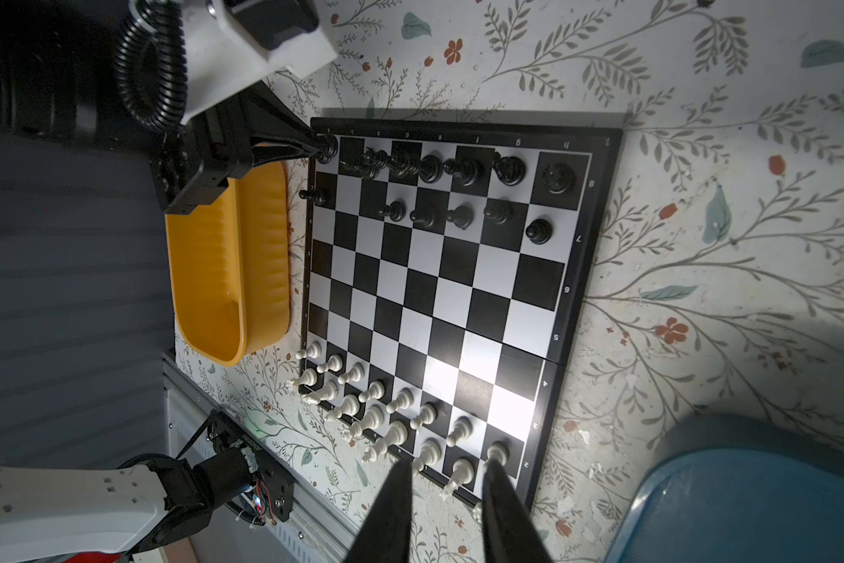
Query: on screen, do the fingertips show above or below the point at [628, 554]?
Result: above
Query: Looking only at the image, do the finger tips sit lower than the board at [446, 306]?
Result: yes
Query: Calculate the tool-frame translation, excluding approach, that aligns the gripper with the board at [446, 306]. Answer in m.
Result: 0.001 right / 0.045 down
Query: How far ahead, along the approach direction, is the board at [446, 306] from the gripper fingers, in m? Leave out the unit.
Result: 0.175
